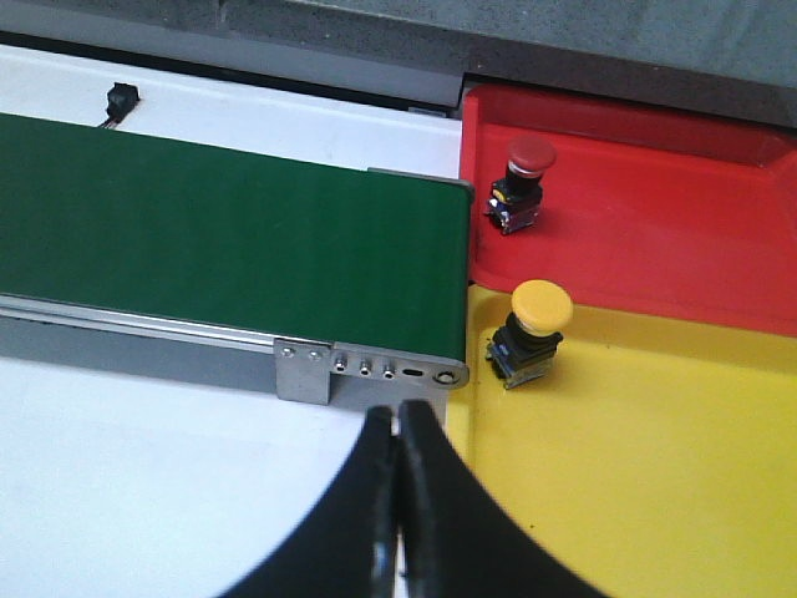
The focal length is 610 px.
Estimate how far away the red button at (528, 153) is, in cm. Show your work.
True size ≈ 3.6 cm
Edges: (508, 153), (556, 153)
Size in pixels = 556 − 508 = 48 px
Distance = focal length × true size / size in pixels = 610 × 3.6 / 48 = 45.8 cm
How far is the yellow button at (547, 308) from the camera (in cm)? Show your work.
True size ≈ 3.6 cm
Edges: (512, 308), (572, 308)
Size in pixels = 572 − 512 = 60 px
Distance = focal length × true size / size in pixels = 610 × 3.6 / 60 = 36.6 cm
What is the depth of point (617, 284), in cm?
48.8
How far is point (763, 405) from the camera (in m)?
0.43
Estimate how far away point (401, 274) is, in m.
0.39
